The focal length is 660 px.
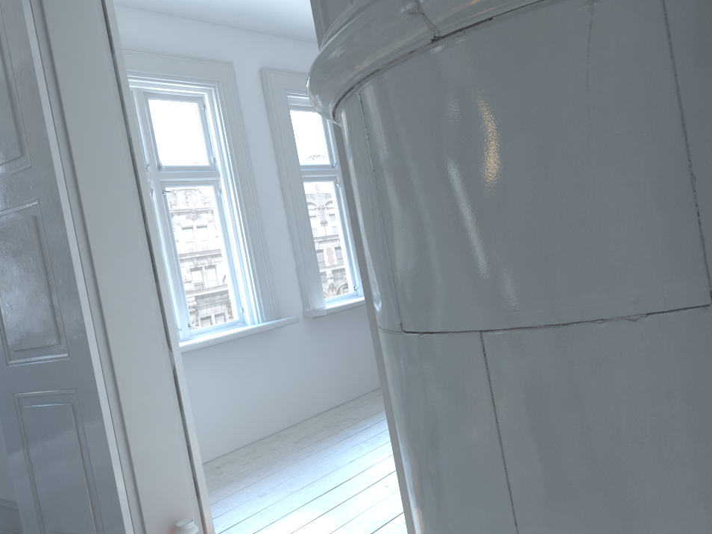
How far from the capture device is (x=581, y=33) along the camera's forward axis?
2.08 ft

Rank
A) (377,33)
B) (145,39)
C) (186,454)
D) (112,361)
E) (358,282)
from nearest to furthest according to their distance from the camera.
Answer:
(377,33), (112,361), (186,454), (145,39), (358,282)

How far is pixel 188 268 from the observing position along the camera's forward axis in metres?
4.23

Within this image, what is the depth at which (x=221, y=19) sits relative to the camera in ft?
14.8

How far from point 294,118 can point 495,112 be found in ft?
15.1

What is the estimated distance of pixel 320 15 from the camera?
5.10 feet

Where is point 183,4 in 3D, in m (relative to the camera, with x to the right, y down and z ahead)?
(-1.08, -1.63, 4.17)

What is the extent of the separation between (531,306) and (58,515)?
2.55 m

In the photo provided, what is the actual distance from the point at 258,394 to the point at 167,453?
1836 mm

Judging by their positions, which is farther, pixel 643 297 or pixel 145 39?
pixel 145 39

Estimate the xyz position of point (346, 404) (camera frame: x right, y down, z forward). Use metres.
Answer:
(-0.07, 1.03, 4.94)

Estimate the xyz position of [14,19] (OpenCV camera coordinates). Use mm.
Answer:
(-1234, -893, 2424)

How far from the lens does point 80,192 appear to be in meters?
2.46

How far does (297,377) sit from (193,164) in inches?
64.3

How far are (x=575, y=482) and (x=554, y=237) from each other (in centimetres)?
25

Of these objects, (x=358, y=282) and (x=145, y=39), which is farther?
(x=358, y=282)

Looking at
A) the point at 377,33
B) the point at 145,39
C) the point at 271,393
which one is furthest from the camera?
the point at 271,393

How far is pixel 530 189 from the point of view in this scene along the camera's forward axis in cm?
66

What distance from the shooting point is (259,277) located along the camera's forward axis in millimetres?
4473

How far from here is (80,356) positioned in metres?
2.44

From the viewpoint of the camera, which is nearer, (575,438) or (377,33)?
(575,438)

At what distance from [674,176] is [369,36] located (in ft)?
1.14

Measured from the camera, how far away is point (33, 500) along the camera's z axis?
8.84 feet
